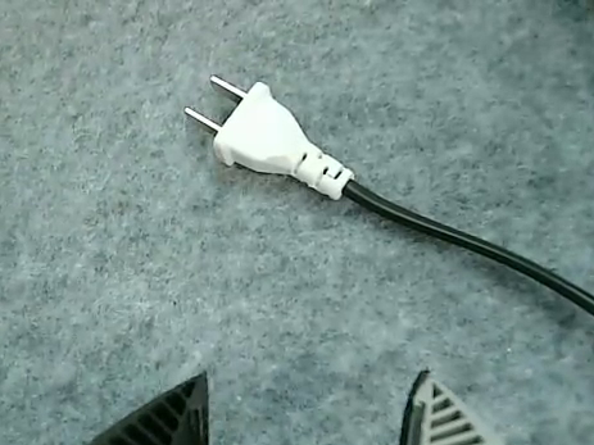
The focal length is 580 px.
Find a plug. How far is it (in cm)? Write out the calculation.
Position in the image: (259, 137)
Opposite edges: (245, 167), (294, 118)
Apparent span = sqrt((294 - 245)^2 + (167 - 118)^2) = 69 px
Actual span ≈ 1.9 cm
Distance from the camera = focal length * actual span / apparent span = 580 * 1.9 / 69 = 16.0 cm
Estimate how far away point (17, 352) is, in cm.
17.4
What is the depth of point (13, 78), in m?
0.200
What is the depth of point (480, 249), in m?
0.150
